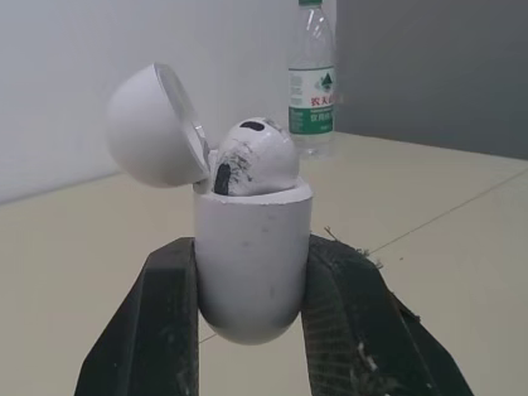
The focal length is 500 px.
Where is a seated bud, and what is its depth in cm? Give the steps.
Position in the image: (253, 157)
Endpoints: (215, 160), (297, 152)
Size in the image = √((297 - 215)² + (160 - 152)²) = 82 px
True size ≈ 1.4 cm
Distance from the camera = focal length × true size / size in the image = 500 × 1.4 / 82 = 8.5 cm
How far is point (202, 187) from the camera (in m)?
0.083
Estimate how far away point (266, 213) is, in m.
0.078
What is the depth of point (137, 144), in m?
0.077
